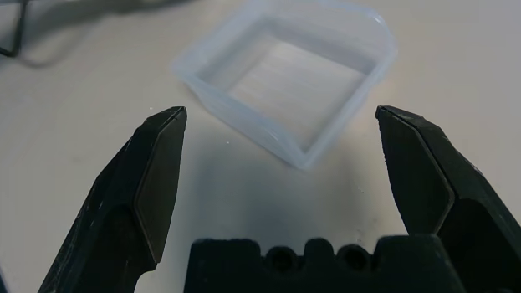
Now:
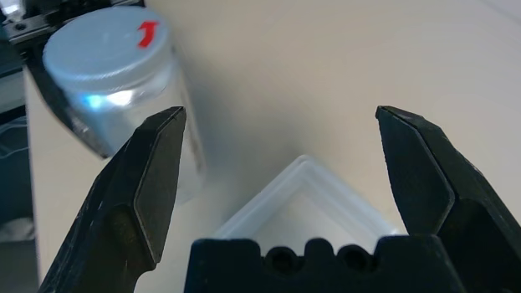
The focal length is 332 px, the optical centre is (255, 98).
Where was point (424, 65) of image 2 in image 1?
out of view
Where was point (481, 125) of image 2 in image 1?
out of view
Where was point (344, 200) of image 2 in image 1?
[314, 46]
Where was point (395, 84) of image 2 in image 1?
out of view
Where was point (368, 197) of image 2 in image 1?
[337, 33]
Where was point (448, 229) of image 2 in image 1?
on the gripper
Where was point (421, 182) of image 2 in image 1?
on the gripper
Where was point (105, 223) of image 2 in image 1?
on the gripper
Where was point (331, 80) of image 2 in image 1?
out of view
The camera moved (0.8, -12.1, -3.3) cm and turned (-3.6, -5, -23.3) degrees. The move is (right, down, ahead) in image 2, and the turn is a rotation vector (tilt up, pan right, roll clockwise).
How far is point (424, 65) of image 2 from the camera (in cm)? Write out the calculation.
In image 1: out of view, so can't triangulate
Depth ≈ 40.1 cm
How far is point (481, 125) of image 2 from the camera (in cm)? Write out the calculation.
In image 1: out of view, so can't triangulate
Depth ≈ 34.0 cm
